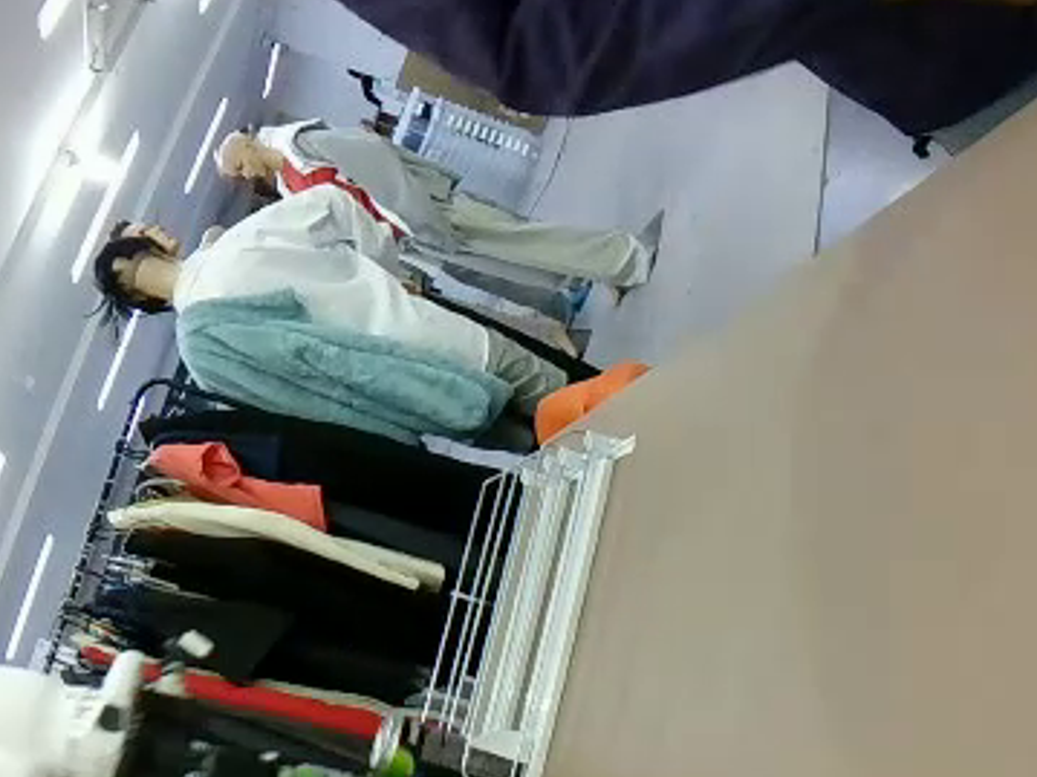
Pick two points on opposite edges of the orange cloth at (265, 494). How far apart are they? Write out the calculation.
Actual size ≈ 34.4 cm
Edges: (162, 448), (325, 522)
Size in the image = √((325 − 162)² + (522 − 448)²) = 179 px
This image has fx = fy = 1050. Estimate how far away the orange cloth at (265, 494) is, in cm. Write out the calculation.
Distance from the camera = focal length × actual size ÷ size in the image = 1050 × 34.4 ÷ 179 = 201.8 cm
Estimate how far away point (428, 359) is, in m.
2.235
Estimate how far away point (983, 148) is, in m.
0.561
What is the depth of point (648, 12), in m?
0.554
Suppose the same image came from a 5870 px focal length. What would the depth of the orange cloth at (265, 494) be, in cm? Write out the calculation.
Distance from the camera = focal length × actual size ÷ size in the image = 5870 × 34.4 ÷ 179 = 1128.1 cm
